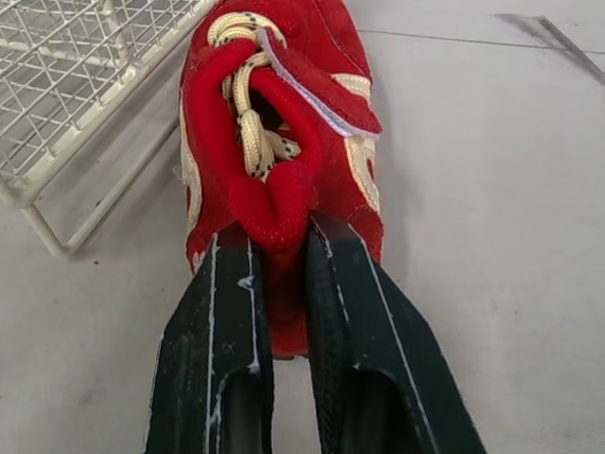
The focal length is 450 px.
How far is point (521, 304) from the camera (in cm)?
12.7
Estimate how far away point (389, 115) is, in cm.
18.4
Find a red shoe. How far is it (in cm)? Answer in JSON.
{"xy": [281, 149], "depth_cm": 11.4}
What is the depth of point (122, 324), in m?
0.14
